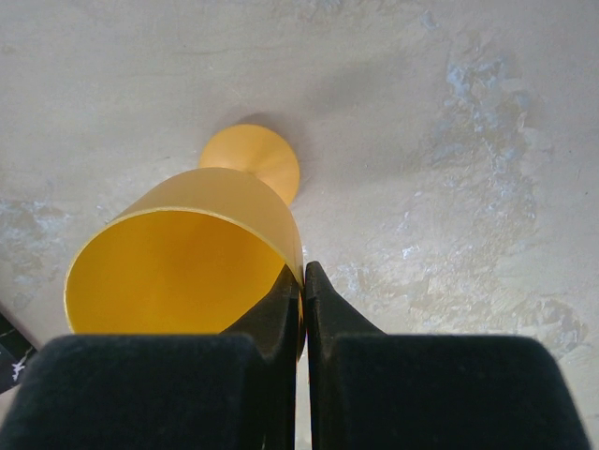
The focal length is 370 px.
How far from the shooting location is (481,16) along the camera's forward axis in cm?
25.3

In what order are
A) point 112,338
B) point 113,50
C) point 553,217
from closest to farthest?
point 112,338, point 113,50, point 553,217

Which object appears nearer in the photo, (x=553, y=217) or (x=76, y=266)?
(x=76, y=266)

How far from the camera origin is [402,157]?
0.942 ft

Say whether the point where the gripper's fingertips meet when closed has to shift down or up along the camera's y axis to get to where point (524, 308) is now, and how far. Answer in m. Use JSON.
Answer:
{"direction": "down", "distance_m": 0.056}

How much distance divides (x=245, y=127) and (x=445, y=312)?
9.37 inches

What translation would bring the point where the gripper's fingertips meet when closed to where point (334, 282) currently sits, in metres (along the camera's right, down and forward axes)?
(0.027, 0.031, 0.176)

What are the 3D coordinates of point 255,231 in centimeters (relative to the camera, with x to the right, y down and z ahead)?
(-1.6, 0.0, 11.7)

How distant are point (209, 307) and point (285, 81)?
0.176 metres

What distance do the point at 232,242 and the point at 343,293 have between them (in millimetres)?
163

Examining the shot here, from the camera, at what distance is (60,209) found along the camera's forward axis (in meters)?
0.303

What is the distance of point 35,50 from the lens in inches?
10.30

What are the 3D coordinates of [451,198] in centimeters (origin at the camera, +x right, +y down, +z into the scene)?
(11.9, -2.6, 29.8)

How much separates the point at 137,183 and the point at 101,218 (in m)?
0.046

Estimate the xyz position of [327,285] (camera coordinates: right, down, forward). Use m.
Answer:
(0.007, 0.018, 0.117)

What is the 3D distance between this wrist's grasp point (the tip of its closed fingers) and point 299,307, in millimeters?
53

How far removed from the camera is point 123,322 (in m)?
0.145

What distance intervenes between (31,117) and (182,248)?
204mm

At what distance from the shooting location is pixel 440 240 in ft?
1.020

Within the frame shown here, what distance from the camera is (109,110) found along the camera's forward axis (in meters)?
0.276

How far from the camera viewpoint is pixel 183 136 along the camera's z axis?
0.282 m

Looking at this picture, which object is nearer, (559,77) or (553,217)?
(559,77)

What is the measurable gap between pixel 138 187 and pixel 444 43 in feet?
0.842

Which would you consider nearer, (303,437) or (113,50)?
(113,50)

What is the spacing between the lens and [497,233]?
0.309 metres

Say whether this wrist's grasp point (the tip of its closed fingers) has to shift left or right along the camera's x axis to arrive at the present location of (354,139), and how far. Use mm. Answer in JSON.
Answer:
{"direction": "right", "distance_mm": 38}

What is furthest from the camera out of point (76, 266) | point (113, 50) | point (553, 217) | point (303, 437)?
point (303, 437)
